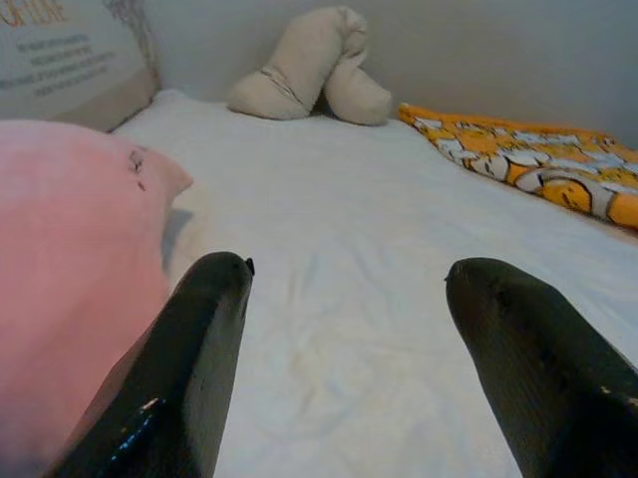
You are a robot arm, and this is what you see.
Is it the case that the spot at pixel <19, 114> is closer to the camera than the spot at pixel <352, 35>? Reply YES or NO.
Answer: YES.
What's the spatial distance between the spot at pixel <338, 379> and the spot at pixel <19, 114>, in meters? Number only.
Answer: 0.560
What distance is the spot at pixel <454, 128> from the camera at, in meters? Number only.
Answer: 1.193
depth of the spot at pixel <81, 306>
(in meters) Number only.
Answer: 0.237
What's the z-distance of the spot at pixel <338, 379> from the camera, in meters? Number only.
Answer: 0.354
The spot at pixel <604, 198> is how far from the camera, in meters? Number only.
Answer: 0.738
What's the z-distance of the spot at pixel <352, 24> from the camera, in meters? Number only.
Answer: 1.076
